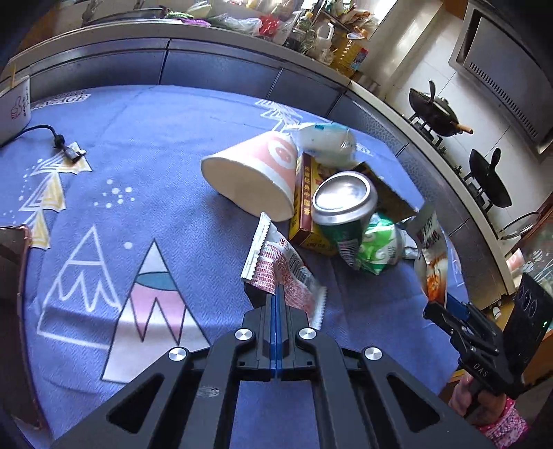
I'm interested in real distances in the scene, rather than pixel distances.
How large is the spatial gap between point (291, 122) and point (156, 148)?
0.838 ft

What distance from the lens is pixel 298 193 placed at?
19.9 cm

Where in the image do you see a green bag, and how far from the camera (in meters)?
[378, 249], 0.173 meters

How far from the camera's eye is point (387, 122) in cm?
67.1

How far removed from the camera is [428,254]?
0.627ft

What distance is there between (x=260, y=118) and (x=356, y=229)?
26.3 cm

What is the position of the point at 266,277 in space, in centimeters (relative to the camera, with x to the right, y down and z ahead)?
(-0.4, 2.3, 12.1)

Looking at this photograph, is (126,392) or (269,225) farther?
(269,225)

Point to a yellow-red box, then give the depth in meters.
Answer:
(306,214), 0.183 meters

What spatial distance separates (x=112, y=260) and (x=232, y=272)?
0.092m

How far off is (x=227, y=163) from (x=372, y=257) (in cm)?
14.5

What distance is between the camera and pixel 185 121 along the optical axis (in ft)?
0.762

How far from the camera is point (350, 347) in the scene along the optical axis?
16.1 centimetres

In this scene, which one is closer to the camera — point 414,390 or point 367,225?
point 414,390

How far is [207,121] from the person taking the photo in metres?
0.249

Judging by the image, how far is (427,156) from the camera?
0.591 meters

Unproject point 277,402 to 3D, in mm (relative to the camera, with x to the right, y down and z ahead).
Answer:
(3, 116, 117)

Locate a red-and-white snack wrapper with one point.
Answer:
(272, 262)

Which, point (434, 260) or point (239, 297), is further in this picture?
point (434, 260)

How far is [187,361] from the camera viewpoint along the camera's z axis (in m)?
0.064

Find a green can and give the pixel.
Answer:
(345, 207)

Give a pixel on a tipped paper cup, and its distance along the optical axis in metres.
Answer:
(256, 176), 0.159 metres
